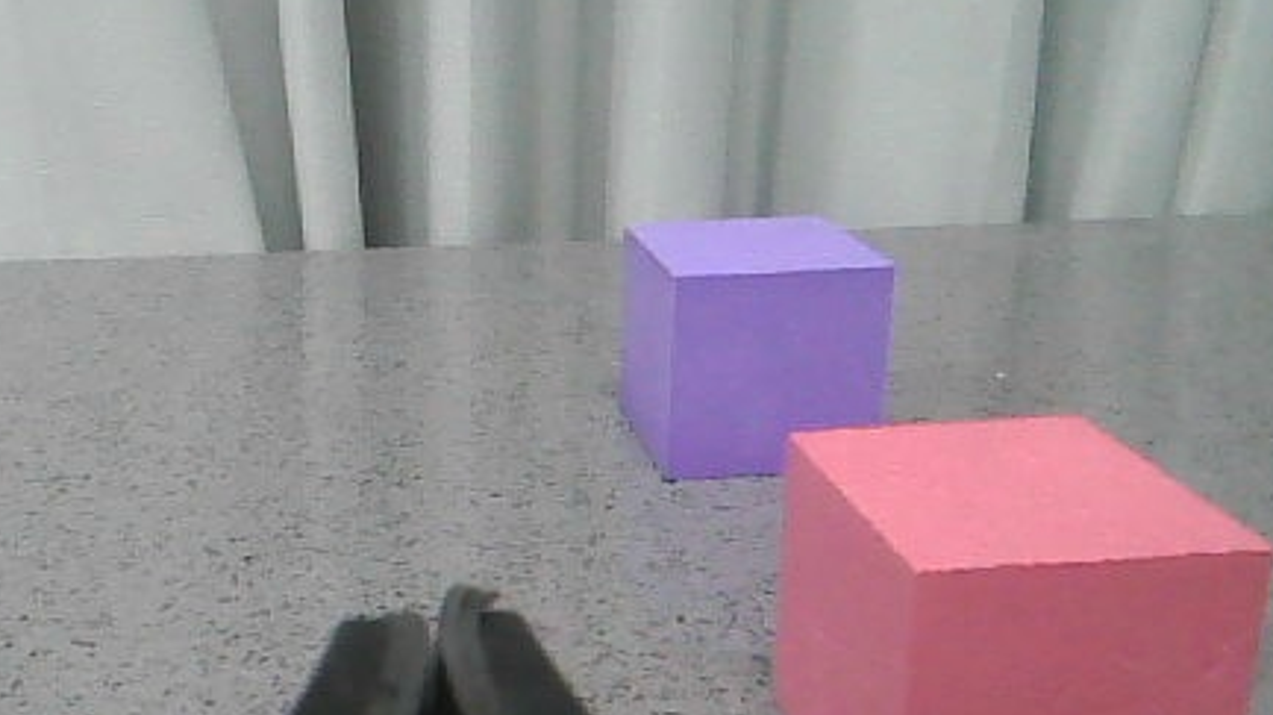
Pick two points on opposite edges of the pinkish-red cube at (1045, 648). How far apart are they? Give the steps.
Real size ≈ 8.3 cm
Edges: (780, 648), (1256, 648)
Size in the image = 1256 - 780 = 476 px
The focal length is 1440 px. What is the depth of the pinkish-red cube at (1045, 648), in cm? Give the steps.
Depth = focal length · real size / size in the image = 1440 · 8.3 / 476 = 25.1 cm
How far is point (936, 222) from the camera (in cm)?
67.6
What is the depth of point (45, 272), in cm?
63.0
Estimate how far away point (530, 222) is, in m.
0.690
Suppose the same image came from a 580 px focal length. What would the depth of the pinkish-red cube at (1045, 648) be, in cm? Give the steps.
Depth = focal length · real size / size in the image = 580 · 8.3 / 476 = 10.1 cm
